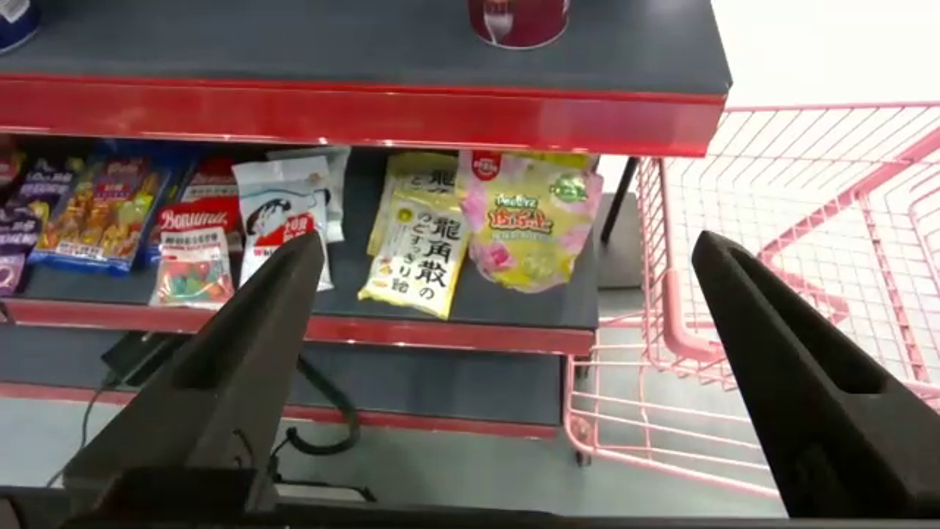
[INFO] grip width for the yellow packet at 426,237: 11.7 centimetres
[INFO] sensor-to-yellow packet at 426,237 distance: 70.1 centimetres
[INFO] distance from camera to the maroon can: 28.9 centimetres
